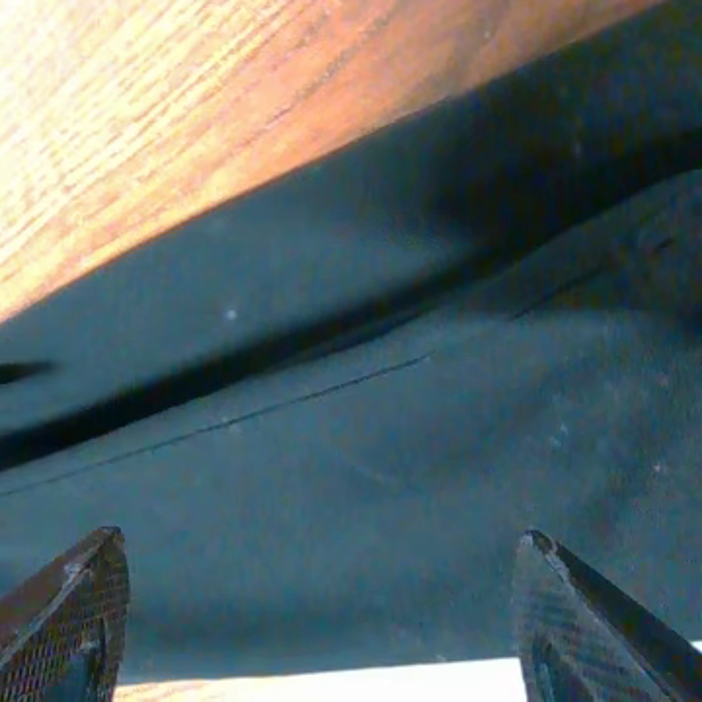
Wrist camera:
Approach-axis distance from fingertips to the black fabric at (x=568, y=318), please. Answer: Around 10.4 cm to go.
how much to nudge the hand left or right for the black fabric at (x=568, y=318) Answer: 7.3 cm right.
